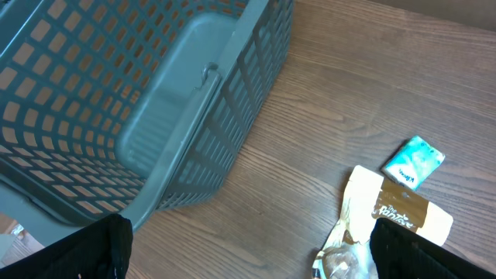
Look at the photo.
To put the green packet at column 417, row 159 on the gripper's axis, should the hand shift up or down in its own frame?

Go down.

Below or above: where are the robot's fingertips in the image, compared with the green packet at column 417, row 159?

The robot's fingertips appear below the green packet at column 417, row 159 in the image.

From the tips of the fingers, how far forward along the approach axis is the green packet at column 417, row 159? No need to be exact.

0.26 m in the pointing direction.

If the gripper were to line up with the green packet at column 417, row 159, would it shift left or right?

I'm going with right.

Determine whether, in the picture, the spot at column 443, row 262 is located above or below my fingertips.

The spot at column 443, row 262 appears below the fingertips in the picture.

